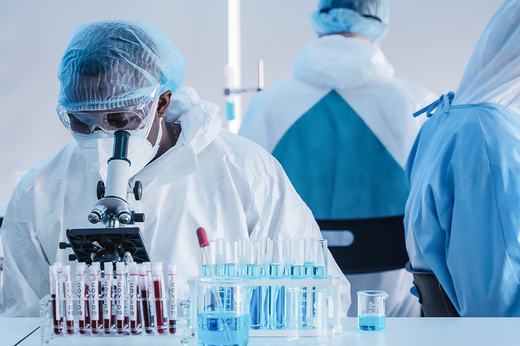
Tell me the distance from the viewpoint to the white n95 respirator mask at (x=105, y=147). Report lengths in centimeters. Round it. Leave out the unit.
154
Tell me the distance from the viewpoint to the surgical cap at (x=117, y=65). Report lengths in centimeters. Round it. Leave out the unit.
155
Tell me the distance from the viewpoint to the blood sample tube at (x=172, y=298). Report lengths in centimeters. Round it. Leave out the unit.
129
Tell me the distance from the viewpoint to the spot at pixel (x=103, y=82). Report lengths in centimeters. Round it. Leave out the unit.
153
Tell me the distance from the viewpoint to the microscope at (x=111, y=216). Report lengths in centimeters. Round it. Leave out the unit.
129
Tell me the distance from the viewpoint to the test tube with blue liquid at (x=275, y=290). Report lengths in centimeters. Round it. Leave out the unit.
129
